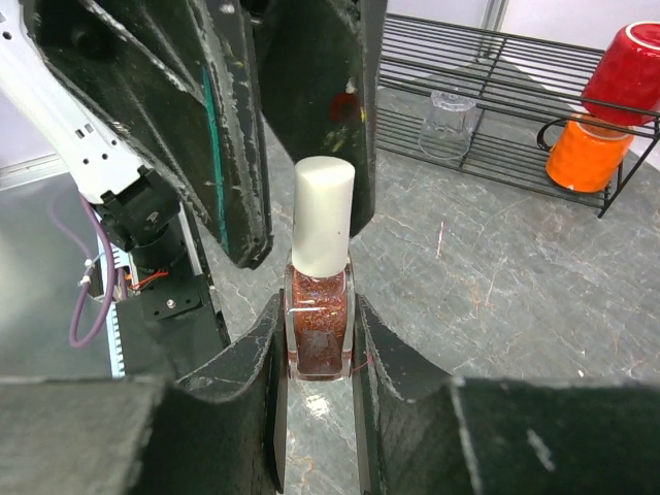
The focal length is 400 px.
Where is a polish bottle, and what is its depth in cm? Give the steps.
Location: (320, 294)
Endpoints: (286, 268), (351, 268)
Size in pixels = 351 − 286 = 65 px
Actual size ≈ 1.9 cm
Depth = focal length × actual size ÷ size in pixels = 400 × 1.9 ÷ 65 = 11.7 cm
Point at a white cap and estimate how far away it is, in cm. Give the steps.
Location: (324, 177)
Endpoints: (320, 277), (325, 157)
Size in pixels = √((325 − 320)² + (277 − 157)²) = 120 px
Actual size ≈ 3.2 cm
Depth = focal length × actual size ÷ size in pixels = 400 × 3.2 ÷ 120 = 10.7 cm
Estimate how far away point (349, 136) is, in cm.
11.7
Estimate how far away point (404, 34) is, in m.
0.788
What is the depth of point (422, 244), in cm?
55.7
